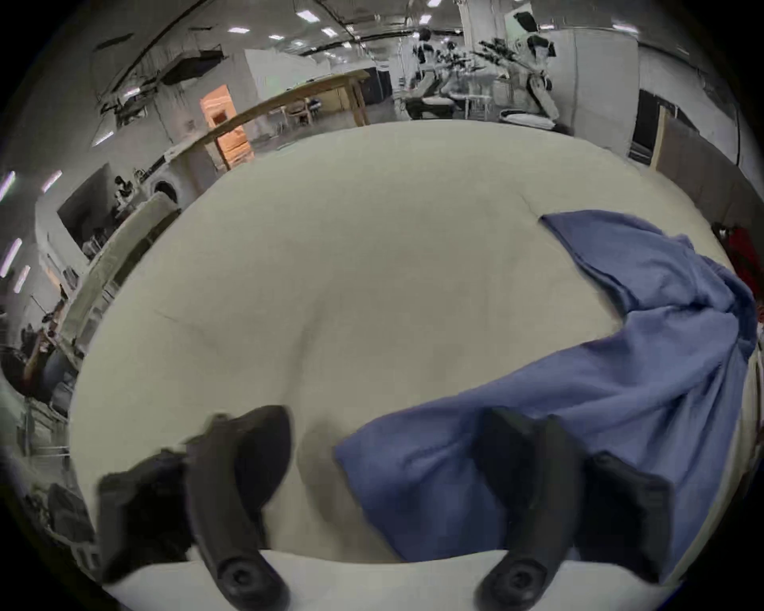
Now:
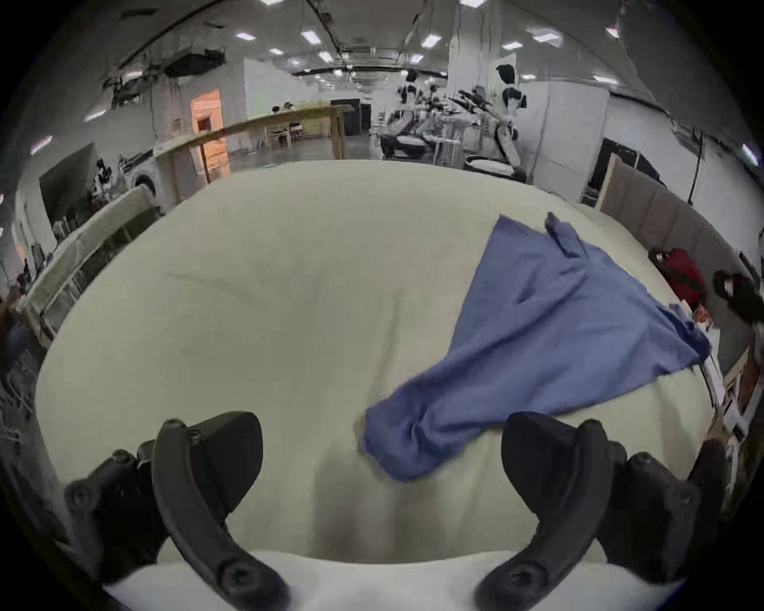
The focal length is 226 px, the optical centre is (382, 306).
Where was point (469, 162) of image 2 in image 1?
[505, 117]
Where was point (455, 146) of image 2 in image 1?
[486, 102]
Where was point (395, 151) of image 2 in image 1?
[422, 113]
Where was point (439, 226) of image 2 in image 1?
[492, 203]
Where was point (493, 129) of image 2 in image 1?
[524, 80]
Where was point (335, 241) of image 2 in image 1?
[340, 245]
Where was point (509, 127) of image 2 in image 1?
[542, 77]
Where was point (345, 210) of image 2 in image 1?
[358, 191]
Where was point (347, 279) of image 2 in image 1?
[352, 321]
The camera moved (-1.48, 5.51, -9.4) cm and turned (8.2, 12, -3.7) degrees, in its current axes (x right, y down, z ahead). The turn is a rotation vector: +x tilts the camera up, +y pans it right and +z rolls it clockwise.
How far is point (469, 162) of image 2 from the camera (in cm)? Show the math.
Same point in image 1: (505, 117)
Lens distortion: too large to triangulate
Estimated depth ≈ 200.6 cm
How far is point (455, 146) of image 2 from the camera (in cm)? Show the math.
Same point in image 1: (486, 102)
Lens distortion: too large to triangulate
Estimated depth ≈ 243.0 cm
